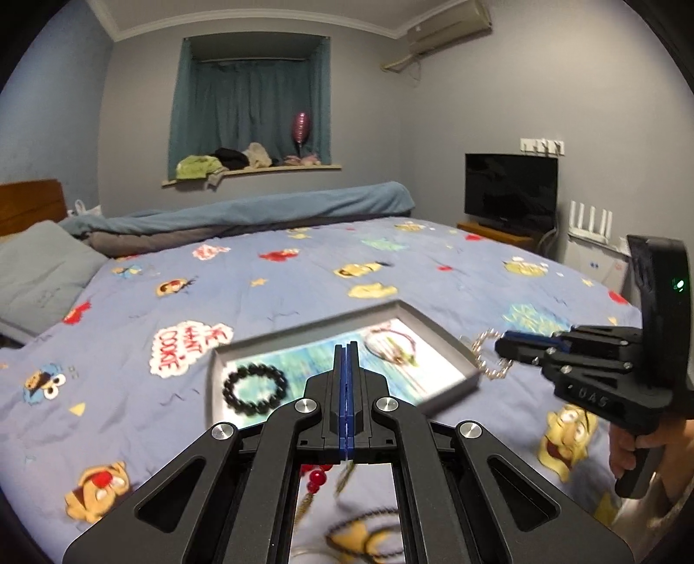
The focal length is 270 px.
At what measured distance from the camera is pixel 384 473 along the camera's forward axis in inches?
7.57

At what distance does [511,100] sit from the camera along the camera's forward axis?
1250 mm

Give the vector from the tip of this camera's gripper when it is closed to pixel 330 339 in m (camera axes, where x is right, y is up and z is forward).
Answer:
(-0.024, -0.043, 0.262)

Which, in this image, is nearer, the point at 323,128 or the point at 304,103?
the point at 323,128

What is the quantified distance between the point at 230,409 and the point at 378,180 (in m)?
2.64

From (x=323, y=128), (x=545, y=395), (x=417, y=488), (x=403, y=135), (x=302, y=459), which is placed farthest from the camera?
(x=403, y=135)

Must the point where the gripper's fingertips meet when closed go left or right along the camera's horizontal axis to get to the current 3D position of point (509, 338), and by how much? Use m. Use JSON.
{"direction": "right", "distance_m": 0.127}

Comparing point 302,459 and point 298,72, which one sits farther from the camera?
point 298,72

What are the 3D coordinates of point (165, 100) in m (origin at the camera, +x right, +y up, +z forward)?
(-1.533, 1.568, 1.442)

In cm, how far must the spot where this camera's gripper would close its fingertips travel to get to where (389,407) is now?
5.5

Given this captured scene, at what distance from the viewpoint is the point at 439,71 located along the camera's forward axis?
171.2 centimetres

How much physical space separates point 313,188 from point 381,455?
2.48 meters

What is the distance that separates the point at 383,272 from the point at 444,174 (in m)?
1.84

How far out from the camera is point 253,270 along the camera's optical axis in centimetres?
69.5

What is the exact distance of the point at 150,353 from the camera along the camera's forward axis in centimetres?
34.1

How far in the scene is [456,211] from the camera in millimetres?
2029

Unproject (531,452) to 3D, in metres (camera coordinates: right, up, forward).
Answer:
(0.181, -0.163, 0.177)

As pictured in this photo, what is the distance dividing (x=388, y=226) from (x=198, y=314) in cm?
88.7

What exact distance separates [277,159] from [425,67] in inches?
71.24

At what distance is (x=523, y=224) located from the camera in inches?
51.92

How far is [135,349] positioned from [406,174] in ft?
8.83

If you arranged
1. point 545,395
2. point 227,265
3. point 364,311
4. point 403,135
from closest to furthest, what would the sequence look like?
point 545,395 → point 364,311 → point 227,265 → point 403,135

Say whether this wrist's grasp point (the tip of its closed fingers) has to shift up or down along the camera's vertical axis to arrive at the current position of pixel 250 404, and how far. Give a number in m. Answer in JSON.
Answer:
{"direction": "down", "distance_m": 0.099}

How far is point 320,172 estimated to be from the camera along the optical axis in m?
2.31

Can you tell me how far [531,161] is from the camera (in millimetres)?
1147

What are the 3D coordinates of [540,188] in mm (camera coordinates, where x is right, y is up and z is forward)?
(1093, 553, 1148)
